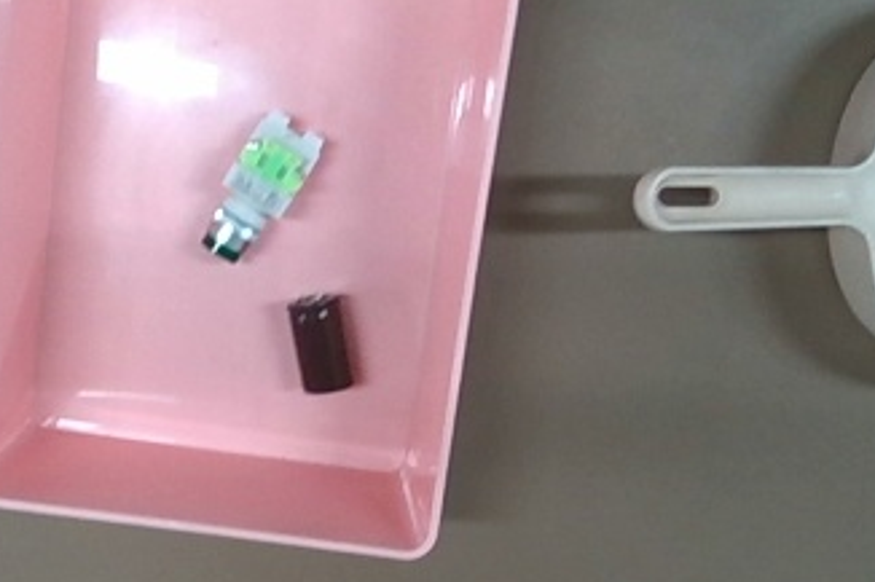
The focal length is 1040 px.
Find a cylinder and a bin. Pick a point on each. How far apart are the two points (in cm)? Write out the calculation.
Cylinder: pixel (320, 341), depth ≈ 57.5 cm
Bin: pixel (138, 358), depth ≈ 59.6 cm
Difference across the image ≈ 10.5 cm
Depth difference = 59.6 - 57.5 = 2.1 cm
Total distance = sqrt(difference across the image^2 + depth difference^2) = sqrt(10.5^2 + 2.1^2) = 10.7 cm
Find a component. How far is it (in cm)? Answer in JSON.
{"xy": [259, 189], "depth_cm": 55.0}
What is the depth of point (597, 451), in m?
0.60
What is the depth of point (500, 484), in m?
0.60
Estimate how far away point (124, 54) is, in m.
0.57
